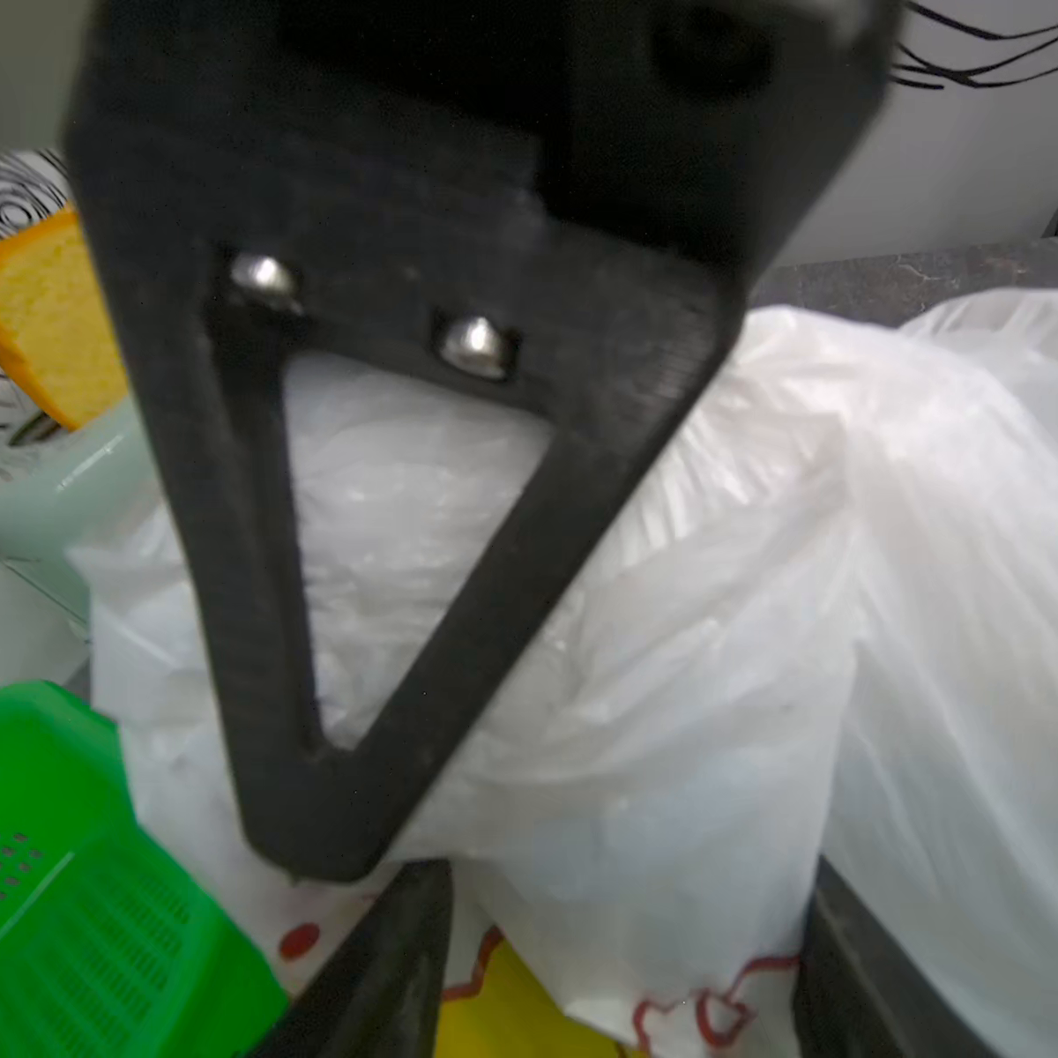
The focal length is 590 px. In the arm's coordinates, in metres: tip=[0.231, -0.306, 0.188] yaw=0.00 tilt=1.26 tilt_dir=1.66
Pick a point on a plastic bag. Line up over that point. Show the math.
Plastic bag: at (909, 541)
Spot straight below the gripper: (613, 868)
Offset right in the image ≈ 0.048 m
Offset up in the image ≈ 0.021 m
Image right, in the arm's axes = (cos(yaw), sin(yaw)) = (cos(0.00), sin(0.00)) = (1.000, 0.000)
Image up, in the arm's axes = (-sin(yaw), cos(yaw)) = (0.000, 1.000)
Move = offset right × image right + offset up × image up = 0.048 × (1.000, 0.000) + 0.021 × (0.000, 1.000) = (0.048, 0.021) m
Goal = tip + move = (0.231, -0.306) + (0.048, 0.021) = (0.279, -0.285) m
Distance to move = √(0.048² + 0.021²) = 0.052 m
Already lined up (within 0.02 m)? 0.052 ≥ 0.02, so no
